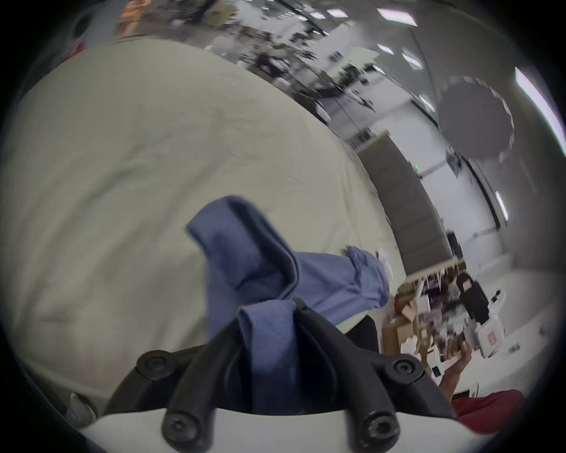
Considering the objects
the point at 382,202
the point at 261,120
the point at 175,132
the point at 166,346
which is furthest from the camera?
the point at 382,202

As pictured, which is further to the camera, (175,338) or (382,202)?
(382,202)

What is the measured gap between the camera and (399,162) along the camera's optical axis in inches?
38.62

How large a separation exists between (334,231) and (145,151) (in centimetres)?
48.5

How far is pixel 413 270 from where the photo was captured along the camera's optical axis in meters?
0.853

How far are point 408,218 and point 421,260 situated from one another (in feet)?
0.958

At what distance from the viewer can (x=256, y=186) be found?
33.3 cm

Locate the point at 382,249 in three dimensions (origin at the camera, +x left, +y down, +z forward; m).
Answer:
(-0.481, 0.105, 0.711)

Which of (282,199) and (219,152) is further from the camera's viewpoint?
(282,199)

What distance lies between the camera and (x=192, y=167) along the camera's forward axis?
0.816ft

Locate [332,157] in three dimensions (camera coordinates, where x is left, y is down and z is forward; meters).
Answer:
(-0.269, -0.378, 0.826)

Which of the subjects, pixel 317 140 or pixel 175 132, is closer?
pixel 175 132

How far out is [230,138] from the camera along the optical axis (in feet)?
1.150

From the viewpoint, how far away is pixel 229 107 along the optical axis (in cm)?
41.2

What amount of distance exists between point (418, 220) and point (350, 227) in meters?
0.724

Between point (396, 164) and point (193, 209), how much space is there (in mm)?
1320

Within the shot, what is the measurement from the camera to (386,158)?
1.060 metres

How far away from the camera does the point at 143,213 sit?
0.550 ft

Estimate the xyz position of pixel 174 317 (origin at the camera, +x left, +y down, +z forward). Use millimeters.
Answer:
(123, 103, 148)

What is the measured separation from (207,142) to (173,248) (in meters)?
0.234

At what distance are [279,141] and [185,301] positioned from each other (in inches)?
20.14

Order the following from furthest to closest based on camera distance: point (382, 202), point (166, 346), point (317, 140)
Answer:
point (382, 202) → point (317, 140) → point (166, 346)

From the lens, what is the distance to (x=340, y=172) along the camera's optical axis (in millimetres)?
773
